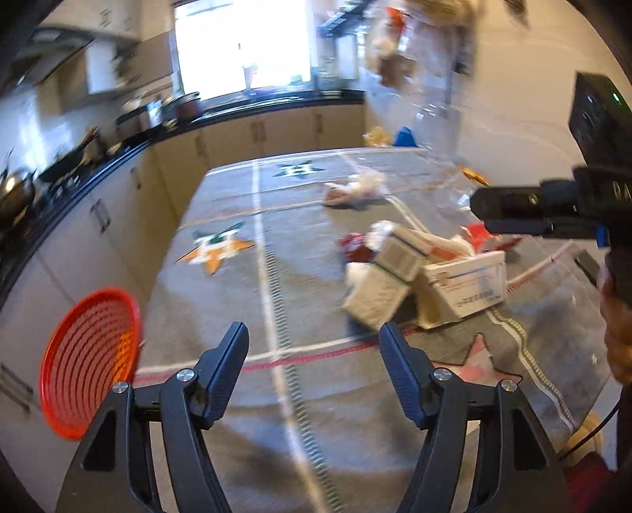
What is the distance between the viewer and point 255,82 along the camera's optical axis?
1.553m

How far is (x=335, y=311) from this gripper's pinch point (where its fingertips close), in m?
0.086

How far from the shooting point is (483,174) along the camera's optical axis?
18.76 inches

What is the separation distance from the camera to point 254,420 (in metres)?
0.140

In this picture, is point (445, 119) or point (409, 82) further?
point (409, 82)

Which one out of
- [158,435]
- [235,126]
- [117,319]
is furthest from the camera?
[235,126]

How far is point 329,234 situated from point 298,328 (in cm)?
14.1

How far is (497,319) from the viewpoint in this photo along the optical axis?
0.614 feet

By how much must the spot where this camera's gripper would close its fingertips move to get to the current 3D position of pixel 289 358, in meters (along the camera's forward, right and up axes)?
(0.051, -0.019, -0.041)

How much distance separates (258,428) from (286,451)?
25mm

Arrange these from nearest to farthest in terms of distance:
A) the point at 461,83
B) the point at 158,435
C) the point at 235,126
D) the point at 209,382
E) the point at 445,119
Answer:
1. the point at 209,382
2. the point at 158,435
3. the point at 445,119
4. the point at 461,83
5. the point at 235,126

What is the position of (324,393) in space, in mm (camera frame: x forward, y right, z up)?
(158, 7, -95)

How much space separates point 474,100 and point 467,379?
0.837 m

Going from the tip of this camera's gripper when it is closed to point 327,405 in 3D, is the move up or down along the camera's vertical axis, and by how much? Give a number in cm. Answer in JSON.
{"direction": "down", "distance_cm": 6.6}

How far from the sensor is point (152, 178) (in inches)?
48.16

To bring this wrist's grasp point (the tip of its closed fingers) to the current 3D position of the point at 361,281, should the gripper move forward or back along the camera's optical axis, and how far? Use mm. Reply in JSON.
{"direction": "forward", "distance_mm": 44}

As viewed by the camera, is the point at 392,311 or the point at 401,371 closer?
the point at 401,371

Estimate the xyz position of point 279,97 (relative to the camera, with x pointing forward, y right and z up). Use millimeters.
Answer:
(1595, -278, 1314)

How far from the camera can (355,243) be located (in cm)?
23.7

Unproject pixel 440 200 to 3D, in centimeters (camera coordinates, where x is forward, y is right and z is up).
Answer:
(36.5, 21.4, 10.6)

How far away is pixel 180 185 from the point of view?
1.439m

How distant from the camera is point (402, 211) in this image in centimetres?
34.1

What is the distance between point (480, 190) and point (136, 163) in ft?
5.013

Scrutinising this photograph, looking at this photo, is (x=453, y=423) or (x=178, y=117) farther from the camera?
(x=178, y=117)

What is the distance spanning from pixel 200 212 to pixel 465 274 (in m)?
0.389

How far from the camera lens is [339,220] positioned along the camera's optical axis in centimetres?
32.9

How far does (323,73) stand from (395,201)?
5.865ft
